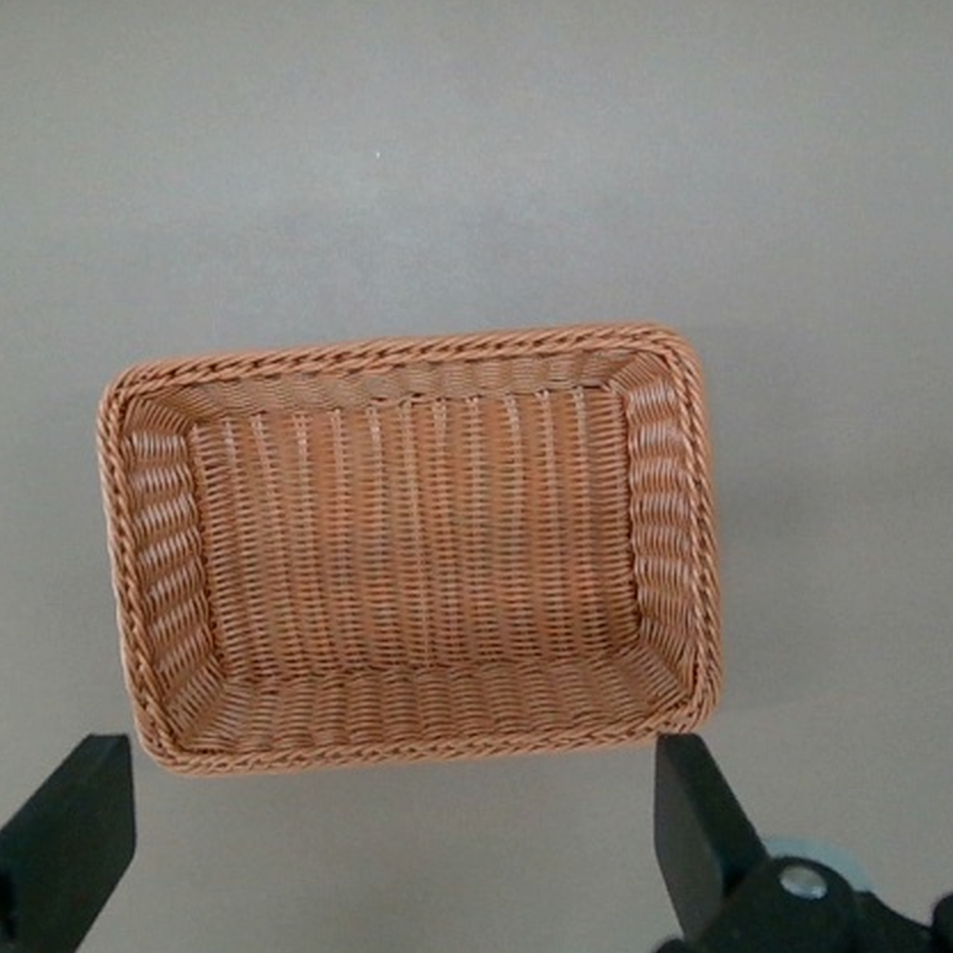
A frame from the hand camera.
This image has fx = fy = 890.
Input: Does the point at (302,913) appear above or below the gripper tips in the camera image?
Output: below
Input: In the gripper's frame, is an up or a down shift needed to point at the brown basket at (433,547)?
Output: down
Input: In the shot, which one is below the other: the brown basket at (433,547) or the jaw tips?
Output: the jaw tips
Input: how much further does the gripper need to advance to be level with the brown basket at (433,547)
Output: approximately 392 millimetres
